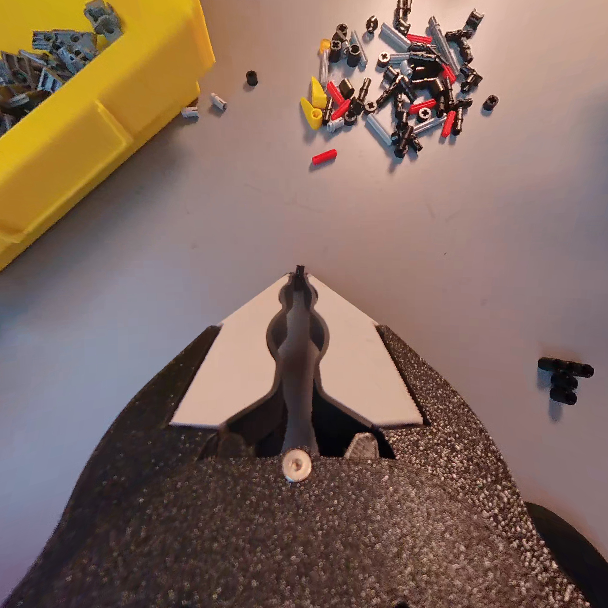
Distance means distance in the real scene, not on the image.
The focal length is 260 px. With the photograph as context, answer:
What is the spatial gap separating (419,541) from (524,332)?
0.513ft

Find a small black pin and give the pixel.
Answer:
(299,271)

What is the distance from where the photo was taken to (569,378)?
5.52 inches

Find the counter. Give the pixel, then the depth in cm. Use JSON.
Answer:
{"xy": [230, 213], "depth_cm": 15.9}

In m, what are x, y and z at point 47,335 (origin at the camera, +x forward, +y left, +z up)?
(0.151, 0.152, -0.019)

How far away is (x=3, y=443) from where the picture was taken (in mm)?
145

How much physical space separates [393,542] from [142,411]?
2.46 inches

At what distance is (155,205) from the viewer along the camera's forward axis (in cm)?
16.0

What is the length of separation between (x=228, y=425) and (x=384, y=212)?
0.481 ft

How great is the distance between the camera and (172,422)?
0.209ft

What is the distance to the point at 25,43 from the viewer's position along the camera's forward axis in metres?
0.17

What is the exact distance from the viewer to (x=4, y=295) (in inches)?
6.06

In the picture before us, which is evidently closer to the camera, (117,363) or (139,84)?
(139,84)

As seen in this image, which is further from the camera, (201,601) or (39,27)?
(39,27)

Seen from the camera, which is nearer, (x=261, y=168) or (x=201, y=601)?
(x=201, y=601)

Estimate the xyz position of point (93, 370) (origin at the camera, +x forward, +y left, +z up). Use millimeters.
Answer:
(149, 124, -39)

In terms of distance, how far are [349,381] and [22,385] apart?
193 millimetres

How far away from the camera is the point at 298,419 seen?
0.15 m

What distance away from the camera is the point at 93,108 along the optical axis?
11.4 cm
